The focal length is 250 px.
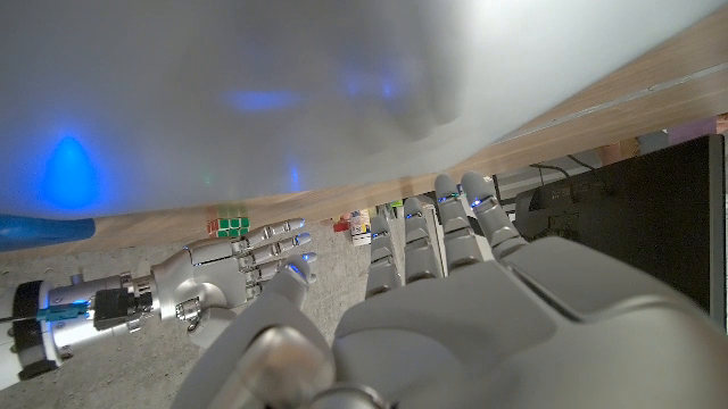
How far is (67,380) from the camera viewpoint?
471mm

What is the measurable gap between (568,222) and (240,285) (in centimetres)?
104.6

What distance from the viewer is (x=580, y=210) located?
2.765 ft

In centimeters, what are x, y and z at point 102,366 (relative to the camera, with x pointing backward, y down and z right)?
(-50.4, 28.4, -50.8)

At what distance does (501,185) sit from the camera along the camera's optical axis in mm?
2324

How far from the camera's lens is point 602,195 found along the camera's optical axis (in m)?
0.777

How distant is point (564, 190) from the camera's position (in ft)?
3.019

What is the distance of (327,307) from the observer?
3.601 ft

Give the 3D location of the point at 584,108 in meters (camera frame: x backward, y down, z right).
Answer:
(-0.242, -0.091, 0.216)

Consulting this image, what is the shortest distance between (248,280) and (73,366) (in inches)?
17.34

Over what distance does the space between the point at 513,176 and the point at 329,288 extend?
78.95 inches

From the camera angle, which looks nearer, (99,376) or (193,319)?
(193,319)

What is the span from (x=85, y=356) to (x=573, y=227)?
52.52 inches

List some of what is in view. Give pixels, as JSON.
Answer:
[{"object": "grey laptop lid", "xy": [228, 92]}]

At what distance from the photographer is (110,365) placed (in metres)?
0.514

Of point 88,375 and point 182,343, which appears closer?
point 88,375

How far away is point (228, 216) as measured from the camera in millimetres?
429
